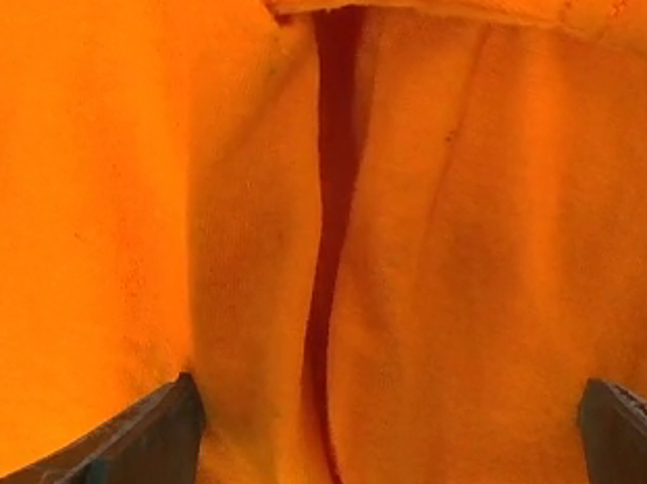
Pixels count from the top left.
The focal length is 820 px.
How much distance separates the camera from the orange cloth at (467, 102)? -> Roughly 0.135 m from the viewpoint.
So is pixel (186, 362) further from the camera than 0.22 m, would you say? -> No.
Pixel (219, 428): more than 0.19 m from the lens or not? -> No.
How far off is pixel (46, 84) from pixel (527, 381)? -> Looks like 0.096 m.
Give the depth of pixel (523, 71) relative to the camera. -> It's 0.133 m away.
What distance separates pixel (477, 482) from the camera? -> Roughly 0.145 m from the viewpoint.
